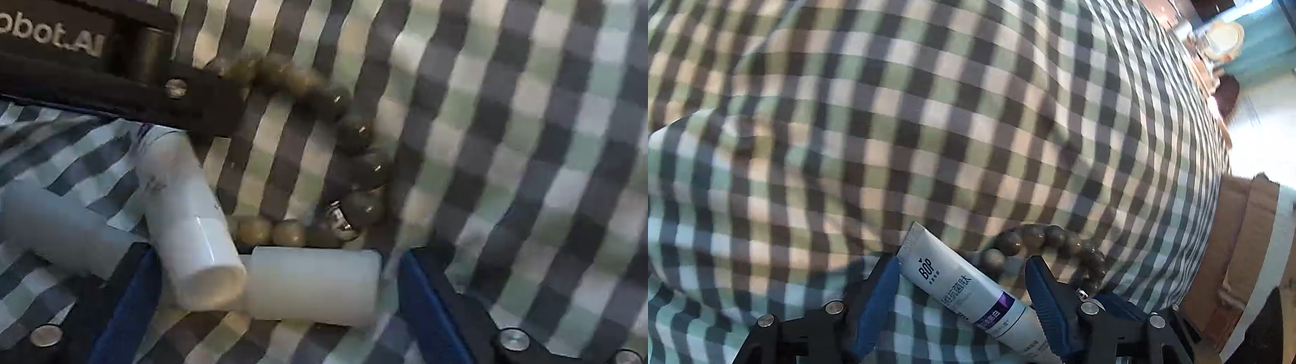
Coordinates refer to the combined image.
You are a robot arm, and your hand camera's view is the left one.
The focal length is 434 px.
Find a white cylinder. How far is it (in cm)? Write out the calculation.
Location: (312, 286)
Edges: (247, 280), (379, 290)
Size in the image = √((379 - 247)² + (290 - 280)²) = 132 px
Actual size ≈ 3.5 cm
Depth = focal length × actual size / size in the image = 434 × 3.5 / 132 = 11.5 cm
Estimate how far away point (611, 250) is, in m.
0.077
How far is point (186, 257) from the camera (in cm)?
10.3
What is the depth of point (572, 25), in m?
0.090
